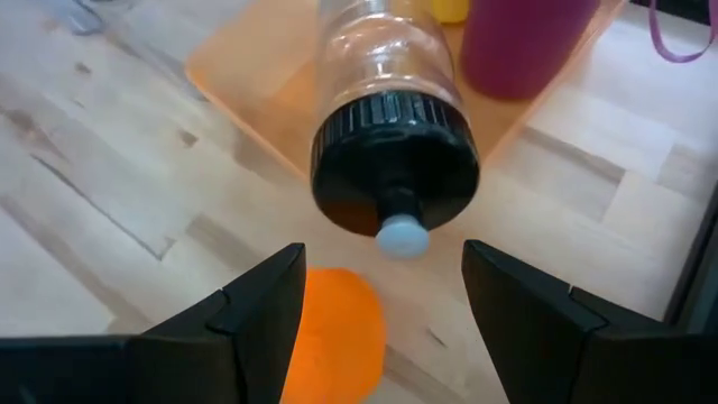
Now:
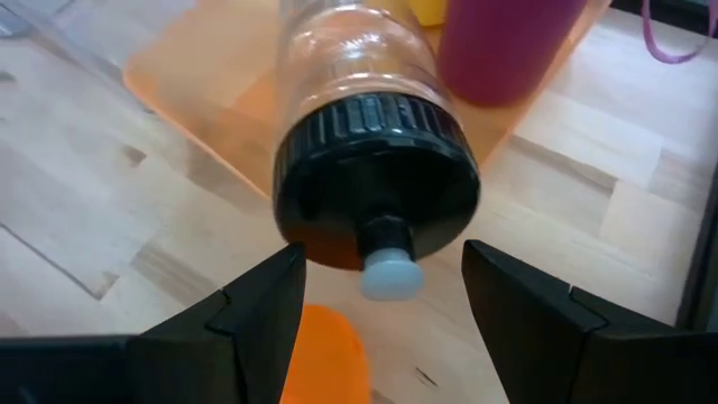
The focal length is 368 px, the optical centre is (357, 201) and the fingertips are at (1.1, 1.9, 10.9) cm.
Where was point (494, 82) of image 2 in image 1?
[510, 77]
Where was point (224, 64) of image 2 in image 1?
[269, 58]
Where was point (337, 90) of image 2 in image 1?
[364, 88]
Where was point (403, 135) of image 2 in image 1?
[417, 126]
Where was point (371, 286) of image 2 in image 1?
[387, 245]
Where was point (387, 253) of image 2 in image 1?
[400, 218]
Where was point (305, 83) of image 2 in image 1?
[339, 81]
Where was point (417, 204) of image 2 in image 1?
[427, 182]
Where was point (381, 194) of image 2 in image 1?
[398, 173]
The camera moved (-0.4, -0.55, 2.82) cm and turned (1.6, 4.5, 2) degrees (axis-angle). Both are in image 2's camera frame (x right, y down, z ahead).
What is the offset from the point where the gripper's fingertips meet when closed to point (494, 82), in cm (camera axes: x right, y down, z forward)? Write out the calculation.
In image 1: (510, 77)
Lens distortion: small
With the camera's turn undone = (510, 77) rotated by (-1.6, -4.5, -2) degrees = (472, 87)
Shift in x = 472 − 494 = -22 px
Pixels from centre = 472 − 357 = 115 px
Depth = (focal length × move right − pixels from centre × move ahead) ÷ shift = (368 × (-0.4) − 115 × 2.82) ÷ (-22) = (-147.2 − 324.3) ÷ (-22) = -471.5 ÷ (-22) = 21.4 cm
Right of the camera = (x − centre x) × depth ÷ focal length = (494 − 357) × 21.4 ÷ 368 = 8.0 cm
Down from the camera = (y − centre y) × depth ÷ focal length = (82 − 201) × 21.4 ÷ 368 = -6.9 cm
From the fingertips = (right, down, depth) − fingertips = (8.0, -6.9, 21.4) − (1.1, 1.9, 10.9) = (6.9, -8.8, 10.5) cm
Is that point where the fingertips would close? no
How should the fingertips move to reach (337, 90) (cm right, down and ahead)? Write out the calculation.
In image 1: (364, 88)
Lens distortion: small
With the camera's turn undone = (364, 88) rotated by (-1.6, -4.5, -2) degrees = (331, 99)
Shift in y = 99 − 90 = 9 px, too small to triangulate
Depth by eye ≈ 10.8 cm
Right of the camera = (x − centre x) × depth ÷ focal length = (337 − 357) × 10.8 ÷ 368 = -0.6 cm
Down from the camera = (y − centre y) × depth ÷ focal length = (90 − 201) × 10.8 ÷ 368 = -3.3 cm
From the fingertips = (right, down, depth) − fingertips = (-0.6, -3.3, 10.8) − (1.1, 1.9, 10.9) = (-1.7, -5.2, -0.1) cm
Is that point where the fingertips would close? no
